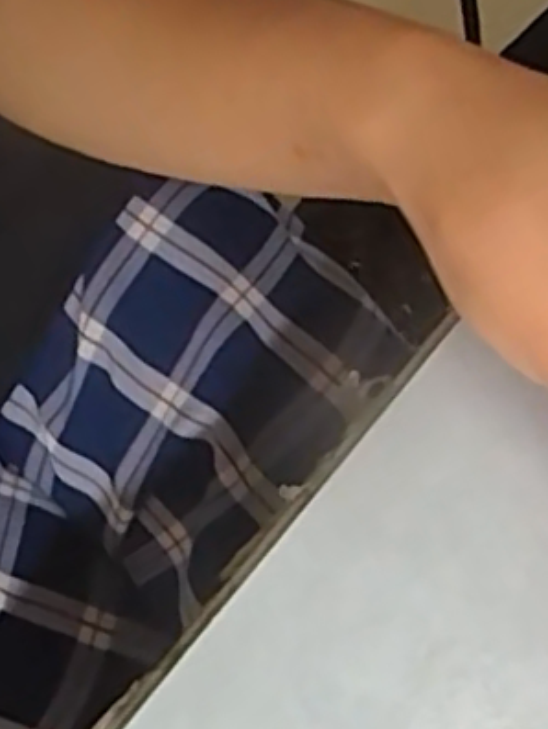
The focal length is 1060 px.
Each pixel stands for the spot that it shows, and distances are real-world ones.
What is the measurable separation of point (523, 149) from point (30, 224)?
20.7 centimetres

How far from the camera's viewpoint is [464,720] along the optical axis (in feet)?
0.706

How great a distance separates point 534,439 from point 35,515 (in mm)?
222

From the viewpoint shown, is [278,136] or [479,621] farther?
[278,136]

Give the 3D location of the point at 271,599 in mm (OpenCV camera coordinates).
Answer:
(-1, 49, 220)

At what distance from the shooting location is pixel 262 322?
36.5 cm

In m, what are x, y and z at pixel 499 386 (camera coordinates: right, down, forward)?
(0.049, 0.005, 0.235)

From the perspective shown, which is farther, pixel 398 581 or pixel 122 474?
pixel 122 474

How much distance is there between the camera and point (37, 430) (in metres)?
0.380

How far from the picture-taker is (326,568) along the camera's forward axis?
0.223 m

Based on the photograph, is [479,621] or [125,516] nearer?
[479,621]

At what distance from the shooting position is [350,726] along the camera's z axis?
0.702 ft

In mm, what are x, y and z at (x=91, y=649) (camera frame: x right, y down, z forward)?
(-66, 103, 376)

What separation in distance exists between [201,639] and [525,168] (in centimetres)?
11.4

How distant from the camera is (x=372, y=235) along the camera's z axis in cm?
44.5

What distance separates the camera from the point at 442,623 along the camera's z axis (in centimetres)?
22.1

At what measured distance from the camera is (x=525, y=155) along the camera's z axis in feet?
0.671

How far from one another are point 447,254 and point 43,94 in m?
0.183

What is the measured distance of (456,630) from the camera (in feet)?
0.724

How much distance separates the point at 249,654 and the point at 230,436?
0.132 m

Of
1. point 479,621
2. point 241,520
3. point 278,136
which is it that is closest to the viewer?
point 479,621

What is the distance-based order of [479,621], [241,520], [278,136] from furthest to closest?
[241,520], [278,136], [479,621]

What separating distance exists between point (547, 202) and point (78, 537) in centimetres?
25.4
